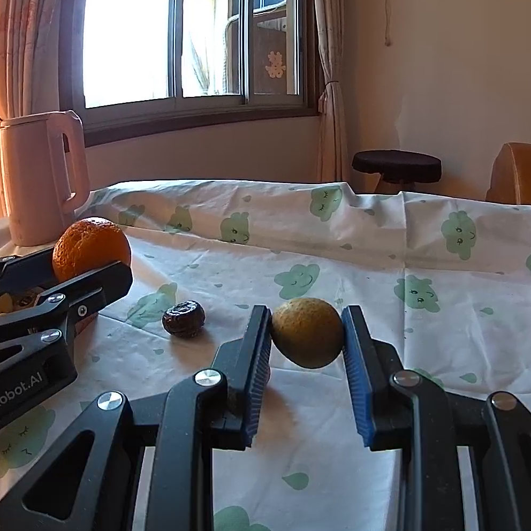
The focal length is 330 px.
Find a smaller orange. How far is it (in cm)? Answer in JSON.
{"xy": [92, 243], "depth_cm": 14.0}
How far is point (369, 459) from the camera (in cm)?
15.0
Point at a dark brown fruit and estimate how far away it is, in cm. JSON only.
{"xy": [181, 320], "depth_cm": 24.7}
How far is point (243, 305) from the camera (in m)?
0.302
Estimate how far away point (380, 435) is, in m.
0.063
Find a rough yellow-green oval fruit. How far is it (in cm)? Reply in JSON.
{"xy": [306, 325], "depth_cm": 10.7}
